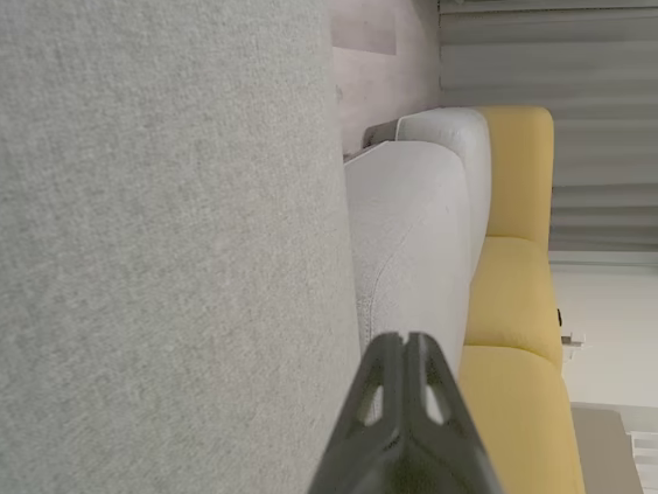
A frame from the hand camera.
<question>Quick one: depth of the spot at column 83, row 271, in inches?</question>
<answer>~5.7 in</answer>
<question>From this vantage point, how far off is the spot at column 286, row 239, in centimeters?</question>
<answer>~26.0 cm</answer>
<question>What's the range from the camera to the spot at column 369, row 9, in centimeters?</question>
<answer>~186.3 cm</answer>
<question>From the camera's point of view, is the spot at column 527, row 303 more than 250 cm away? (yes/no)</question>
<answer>no</answer>
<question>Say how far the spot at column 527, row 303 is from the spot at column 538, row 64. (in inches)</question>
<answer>~75.2 in</answer>
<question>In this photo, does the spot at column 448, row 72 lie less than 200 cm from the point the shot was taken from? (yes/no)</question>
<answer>no</answer>
